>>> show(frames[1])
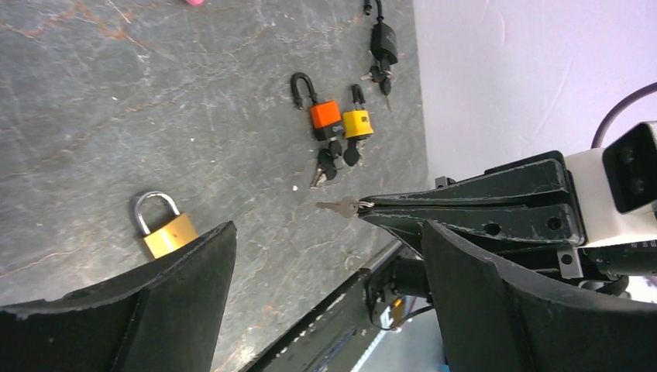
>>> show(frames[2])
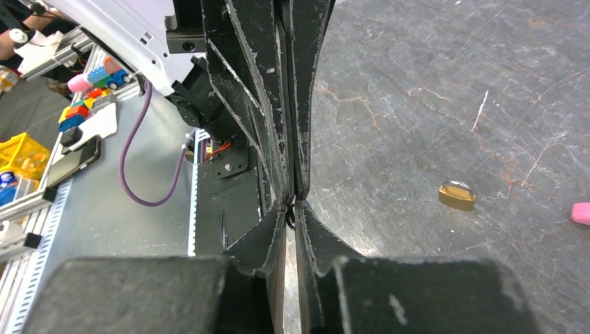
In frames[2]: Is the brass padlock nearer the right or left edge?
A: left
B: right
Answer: B
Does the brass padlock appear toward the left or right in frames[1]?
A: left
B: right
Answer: A
